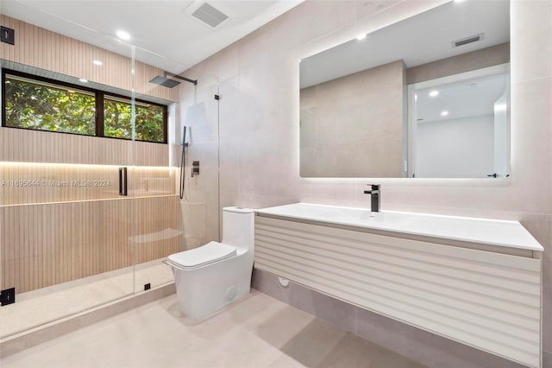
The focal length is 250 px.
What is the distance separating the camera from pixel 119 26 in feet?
7.66

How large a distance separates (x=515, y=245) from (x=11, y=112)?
3.34m

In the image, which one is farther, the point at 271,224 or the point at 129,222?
the point at 129,222

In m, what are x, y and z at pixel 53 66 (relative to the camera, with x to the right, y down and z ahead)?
(-2.11, -1.11, 2.36)

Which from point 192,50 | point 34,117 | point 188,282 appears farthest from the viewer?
point 192,50

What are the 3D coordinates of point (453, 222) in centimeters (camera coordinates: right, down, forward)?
(88, 19, 124)

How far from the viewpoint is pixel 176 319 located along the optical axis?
1912 mm

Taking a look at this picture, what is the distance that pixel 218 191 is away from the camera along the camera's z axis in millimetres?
2744

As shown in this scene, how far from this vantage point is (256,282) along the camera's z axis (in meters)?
2.36

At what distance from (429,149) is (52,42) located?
3349mm

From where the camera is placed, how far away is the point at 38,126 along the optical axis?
7.32 feet

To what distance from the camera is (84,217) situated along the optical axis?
98.7 inches

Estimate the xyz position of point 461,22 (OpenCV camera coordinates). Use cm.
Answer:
(100, -87, 135)

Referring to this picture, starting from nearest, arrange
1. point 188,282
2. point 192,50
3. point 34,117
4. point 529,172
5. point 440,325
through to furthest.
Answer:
1. point 440,325
2. point 529,172
3. point 188,282
4. point 34,117
5. point 192,50

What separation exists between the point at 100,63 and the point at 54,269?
82.1 inches

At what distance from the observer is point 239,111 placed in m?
2.51

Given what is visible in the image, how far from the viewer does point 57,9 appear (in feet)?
6.86

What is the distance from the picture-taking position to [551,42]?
1.13 meters

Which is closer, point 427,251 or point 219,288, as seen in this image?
point 427,251

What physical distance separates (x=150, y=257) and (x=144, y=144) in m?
1.17

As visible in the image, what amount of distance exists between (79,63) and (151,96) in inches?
29.2

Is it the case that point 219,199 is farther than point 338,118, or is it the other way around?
point 219,199

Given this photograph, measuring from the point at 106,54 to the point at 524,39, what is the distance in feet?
11.2
